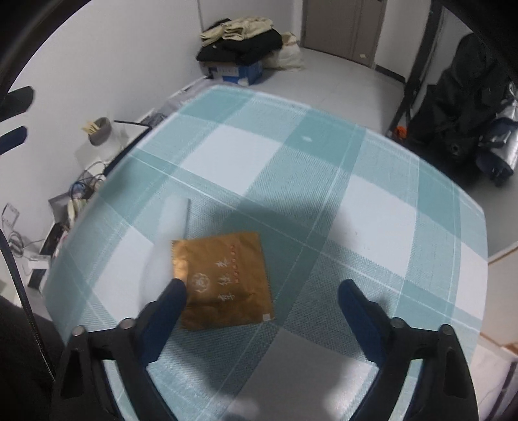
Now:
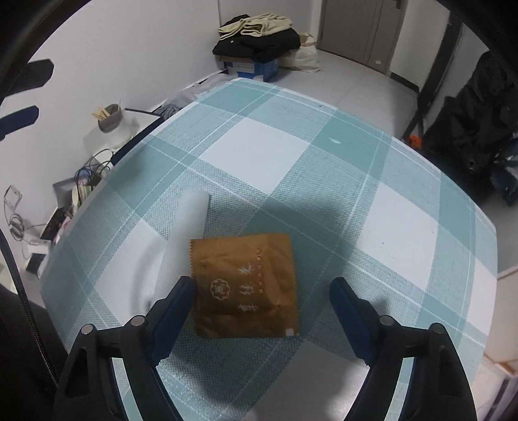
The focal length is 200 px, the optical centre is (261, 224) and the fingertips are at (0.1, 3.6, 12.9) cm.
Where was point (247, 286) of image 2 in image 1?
[225, 278]
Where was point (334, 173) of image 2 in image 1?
[305, 170]
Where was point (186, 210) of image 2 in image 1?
[169, 215]
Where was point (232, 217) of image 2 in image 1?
[210, 219]
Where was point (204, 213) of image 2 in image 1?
[185, 217]
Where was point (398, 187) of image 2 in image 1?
[373, 178]
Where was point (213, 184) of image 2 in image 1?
[193, 189]
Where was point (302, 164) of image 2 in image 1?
[274, 164]
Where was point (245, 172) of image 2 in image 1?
[221, 176]
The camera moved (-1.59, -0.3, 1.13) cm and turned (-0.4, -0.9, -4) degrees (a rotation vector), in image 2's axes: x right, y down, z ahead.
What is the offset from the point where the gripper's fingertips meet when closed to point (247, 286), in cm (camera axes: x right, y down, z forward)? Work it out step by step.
Same point in image 1: (225, 278)
Lens distortion: too large to triangulate
Estimated depth ~ 10.5 cm
Right of the camera ~ -0.8 cm
Down from the camera ~ 3.4 cm
Offset = (right, down, depth) - fingertips = (-0.8, 3.4, 10.5) - (0.1, 3.6, 12.9) = (-0.9, -0.2, -2.4) cm
Is that point where the fingertips would close? yes
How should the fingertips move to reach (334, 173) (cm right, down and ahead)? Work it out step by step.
Same point in image 1: (305, 170)
Lens distortion: too large to triangulate
Estimated depth ~ 15.1 cm
Right of the camera ~ 5.9 cm
Down from the camera ~ -4.1 cm
Offset = (right, down, depth) - fingertips = (5.9, -4.1, 15.1) - (0.1, 3.6, 12.9) = (5.8, -7.7, 2.2) cm
Is that point where the fingertips would close? no
